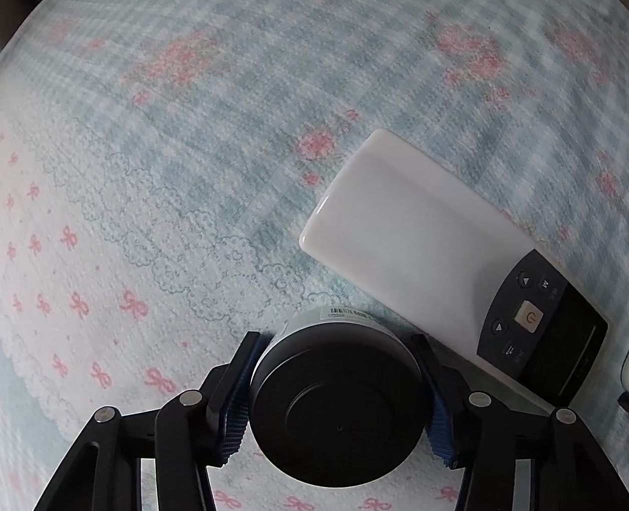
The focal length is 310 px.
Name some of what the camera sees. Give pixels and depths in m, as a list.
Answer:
- white Midea remote [437,256]: 0.103 m
- black-lidded round jar [338,405]: 0.078 m

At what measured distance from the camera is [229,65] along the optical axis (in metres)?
0.115

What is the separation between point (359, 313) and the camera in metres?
0.104

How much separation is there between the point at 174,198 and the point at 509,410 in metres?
0.136

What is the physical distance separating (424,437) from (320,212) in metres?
0.097

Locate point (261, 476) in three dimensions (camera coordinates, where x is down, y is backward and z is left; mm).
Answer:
(95, -107, 25)

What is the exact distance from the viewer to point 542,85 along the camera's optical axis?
0.336ft

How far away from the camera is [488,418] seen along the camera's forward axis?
0.062 metres

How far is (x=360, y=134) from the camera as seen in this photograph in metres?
0.109

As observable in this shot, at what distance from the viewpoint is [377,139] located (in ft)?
0.355

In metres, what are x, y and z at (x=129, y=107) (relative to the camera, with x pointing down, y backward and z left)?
(-0.072, -0.118, 0.091)

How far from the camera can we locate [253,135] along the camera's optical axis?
0.368 feet

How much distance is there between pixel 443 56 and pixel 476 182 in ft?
0.204

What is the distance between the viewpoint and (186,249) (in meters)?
0.112

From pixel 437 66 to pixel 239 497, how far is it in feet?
0.703

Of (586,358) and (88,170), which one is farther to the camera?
(88,170)
